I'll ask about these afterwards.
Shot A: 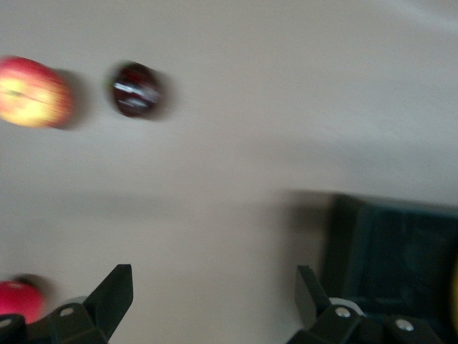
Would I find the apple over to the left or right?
Left.
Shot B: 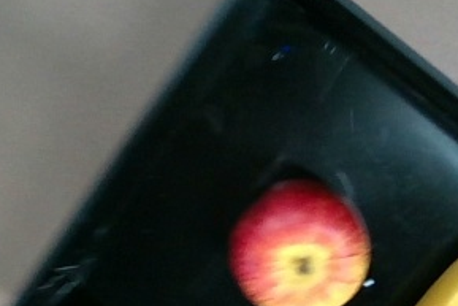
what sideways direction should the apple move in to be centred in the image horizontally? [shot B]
Left.
